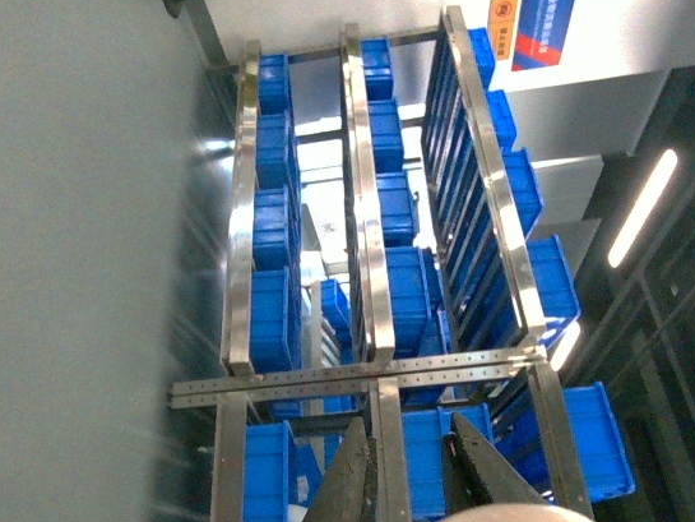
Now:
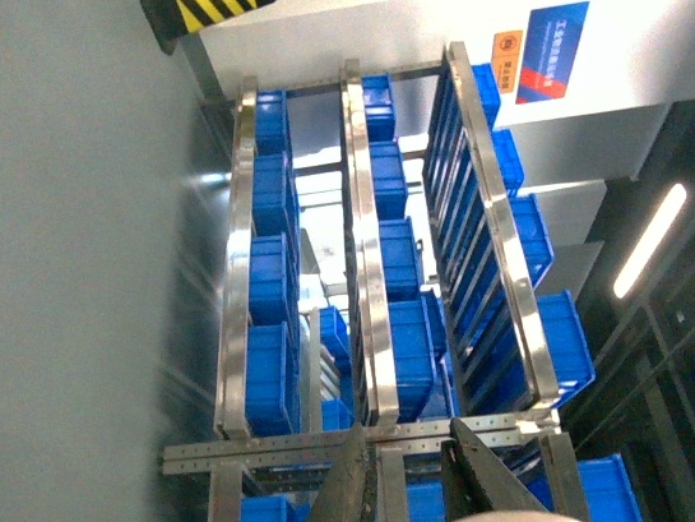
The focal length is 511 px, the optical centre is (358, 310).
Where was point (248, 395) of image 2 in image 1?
[252, 333]
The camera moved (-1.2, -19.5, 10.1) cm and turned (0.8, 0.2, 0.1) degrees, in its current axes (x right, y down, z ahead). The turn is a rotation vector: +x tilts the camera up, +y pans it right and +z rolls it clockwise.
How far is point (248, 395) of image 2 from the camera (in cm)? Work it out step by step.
Match in image 1: (252, 333)
Lens distortion: small
Corrected for the turn = (252, 333) rotated by (-0.8, -0.2, -0.1) degrees = (250, 340)
Shift in y = 340 − 395 = -55 px
Pixels from centre = 340 − 310 = 30 px
Depth = (focal length × move down − pixels from centre × move ahead) / shift = (511 × (-19.5) − 30 × 10.1) / (-55) = (-9964.5 − 303) / (-55) = -10267.5 / (-55) = 186.7 cm
